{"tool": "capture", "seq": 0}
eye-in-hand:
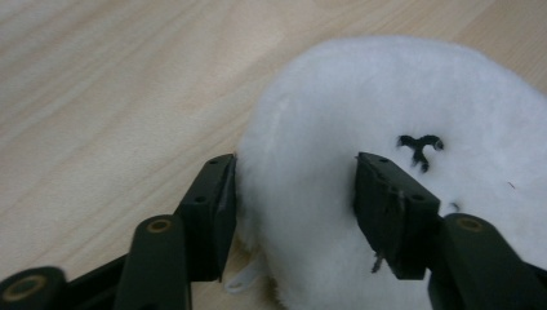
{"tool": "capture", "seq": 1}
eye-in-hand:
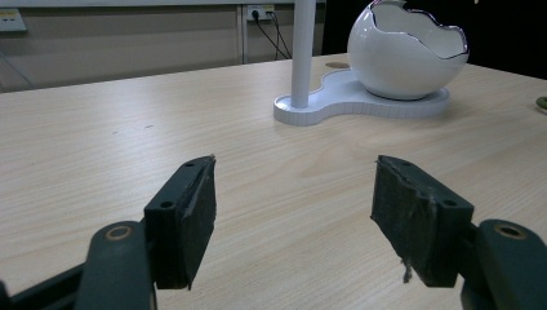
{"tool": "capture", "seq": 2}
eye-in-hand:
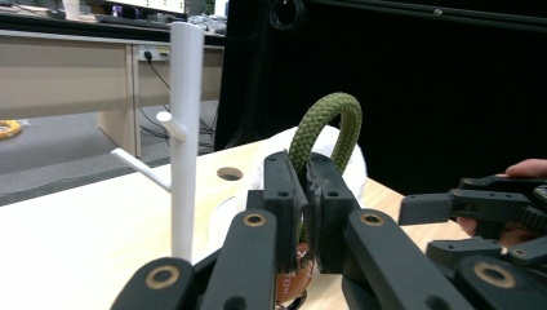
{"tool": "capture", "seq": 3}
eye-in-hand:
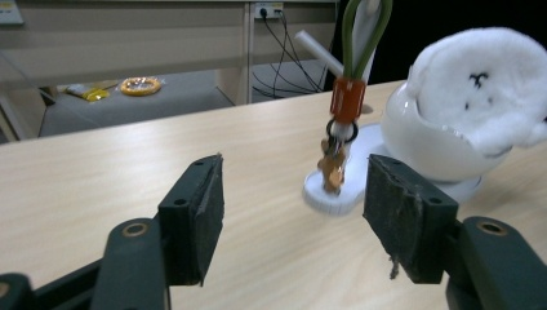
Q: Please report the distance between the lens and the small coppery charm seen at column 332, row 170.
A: approximately 27.0 centimetres
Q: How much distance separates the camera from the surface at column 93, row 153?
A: approximately 34.1 centimetres
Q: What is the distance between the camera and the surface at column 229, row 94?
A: approximately 186.3 centimetres
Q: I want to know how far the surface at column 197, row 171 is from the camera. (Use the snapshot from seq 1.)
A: approximately 8.7 centimetres
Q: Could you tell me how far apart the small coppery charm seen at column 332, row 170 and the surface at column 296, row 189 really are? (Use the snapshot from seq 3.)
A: approximately 6.0 centimetres
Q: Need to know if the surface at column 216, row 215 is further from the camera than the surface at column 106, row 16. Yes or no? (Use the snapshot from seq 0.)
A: no
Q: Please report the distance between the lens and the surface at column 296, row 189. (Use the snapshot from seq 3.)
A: approximately 31.5 centimetres
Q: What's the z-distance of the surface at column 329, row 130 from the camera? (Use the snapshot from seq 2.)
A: approximately 33.3 centimetres
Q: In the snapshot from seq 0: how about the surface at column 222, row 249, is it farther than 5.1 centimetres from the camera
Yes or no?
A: yes
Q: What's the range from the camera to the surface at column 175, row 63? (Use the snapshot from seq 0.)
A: approximately 11.5 centimetres
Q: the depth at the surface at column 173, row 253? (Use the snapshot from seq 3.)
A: approximately 7.2 centimetres
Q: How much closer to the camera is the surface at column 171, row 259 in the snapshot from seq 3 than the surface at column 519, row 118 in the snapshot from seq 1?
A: 25.7 centimetres
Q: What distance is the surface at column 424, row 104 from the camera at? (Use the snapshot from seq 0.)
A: approximately 9.8 centimetres
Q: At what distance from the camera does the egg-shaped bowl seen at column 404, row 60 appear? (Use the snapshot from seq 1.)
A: approximately 28.9 centimetres
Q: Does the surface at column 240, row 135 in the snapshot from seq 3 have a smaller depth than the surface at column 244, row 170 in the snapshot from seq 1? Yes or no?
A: no
